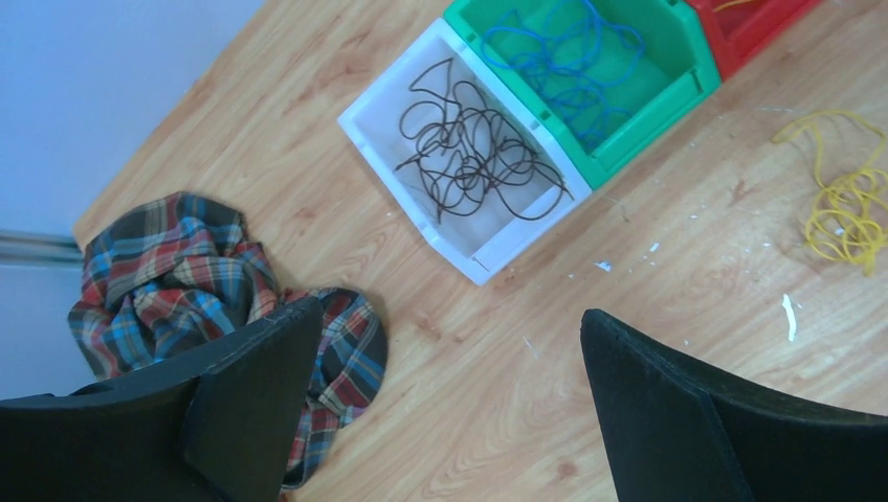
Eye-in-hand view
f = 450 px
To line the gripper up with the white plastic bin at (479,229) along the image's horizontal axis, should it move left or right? right
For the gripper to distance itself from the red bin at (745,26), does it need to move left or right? left
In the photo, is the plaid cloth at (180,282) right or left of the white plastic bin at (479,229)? left
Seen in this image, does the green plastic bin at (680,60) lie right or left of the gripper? right
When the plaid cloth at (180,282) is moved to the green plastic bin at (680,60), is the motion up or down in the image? up
